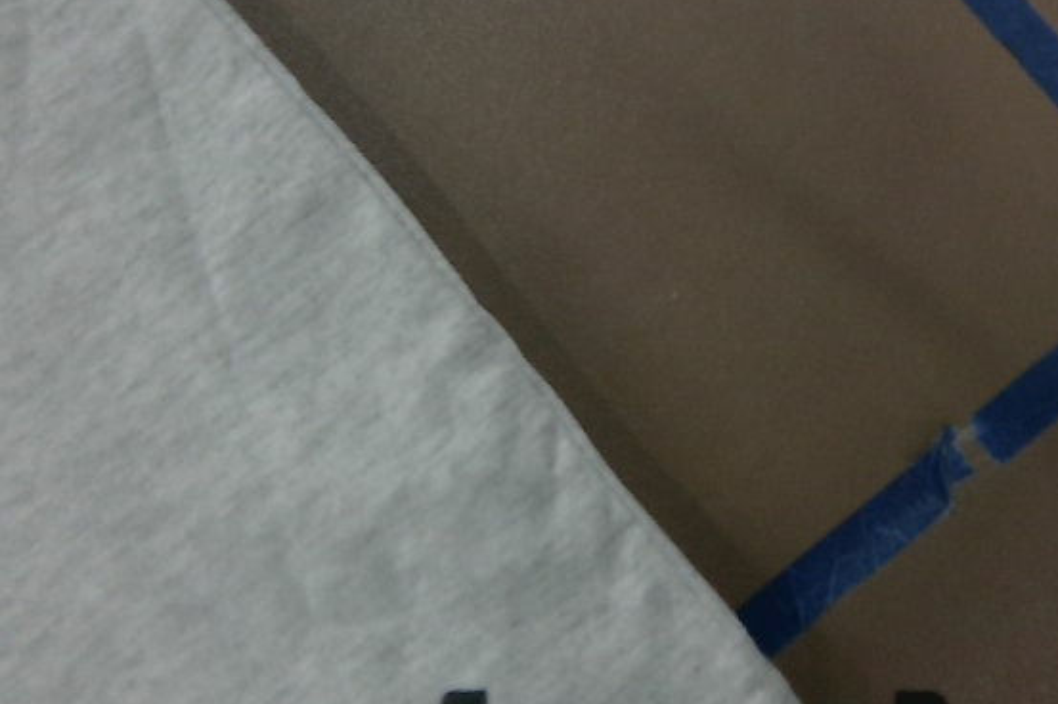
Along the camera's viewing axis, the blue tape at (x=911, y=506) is 160 millimetres out.
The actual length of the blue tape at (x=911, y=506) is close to 50 millimetres.
